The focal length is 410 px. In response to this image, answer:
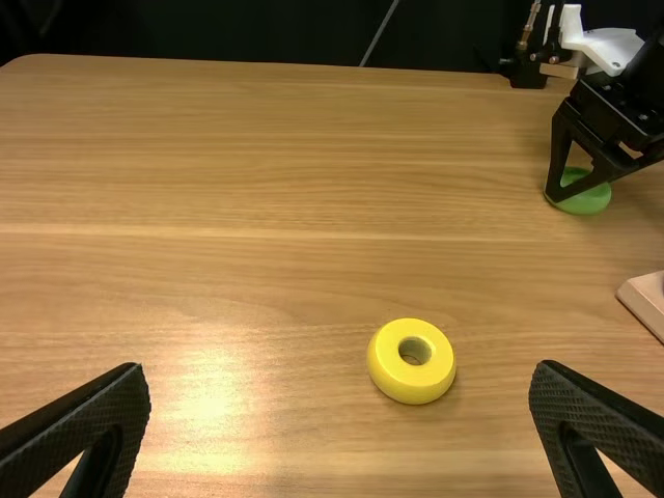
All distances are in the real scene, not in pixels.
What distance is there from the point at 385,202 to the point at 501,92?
0.995ft

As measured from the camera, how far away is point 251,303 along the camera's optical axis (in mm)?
261

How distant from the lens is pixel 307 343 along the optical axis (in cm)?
24.1

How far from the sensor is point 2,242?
28.9 cm

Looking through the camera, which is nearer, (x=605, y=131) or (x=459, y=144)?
(x=605, y=131)

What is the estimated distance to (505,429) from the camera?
21.0cm

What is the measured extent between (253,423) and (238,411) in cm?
1.1

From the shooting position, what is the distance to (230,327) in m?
0.25

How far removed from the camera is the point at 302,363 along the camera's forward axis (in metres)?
0.23

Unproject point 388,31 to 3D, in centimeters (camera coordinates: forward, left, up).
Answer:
(57.6, -7.6, 30.8)

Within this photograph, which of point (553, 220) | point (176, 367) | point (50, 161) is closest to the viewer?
point (176, 367)

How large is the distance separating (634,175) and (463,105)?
7.82 inches

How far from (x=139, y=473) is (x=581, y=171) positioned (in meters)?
0.39

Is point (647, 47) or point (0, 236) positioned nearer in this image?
point (647, 47)

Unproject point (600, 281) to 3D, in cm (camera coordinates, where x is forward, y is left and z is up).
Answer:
(29.1, -19.1, -2.5)

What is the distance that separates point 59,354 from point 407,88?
468mm

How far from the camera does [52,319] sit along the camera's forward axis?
0.24 m

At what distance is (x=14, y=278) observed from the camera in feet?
0.87

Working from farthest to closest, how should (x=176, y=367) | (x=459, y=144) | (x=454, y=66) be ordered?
(x=454, y=66) > (x=459, y=144) > (x=176, y=367)

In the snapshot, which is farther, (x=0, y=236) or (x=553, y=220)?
(x=553, y=220)

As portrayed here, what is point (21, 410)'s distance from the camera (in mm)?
204

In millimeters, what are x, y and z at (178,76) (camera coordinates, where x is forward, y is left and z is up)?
(516, 201, 219)

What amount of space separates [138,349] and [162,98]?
1.127 feet
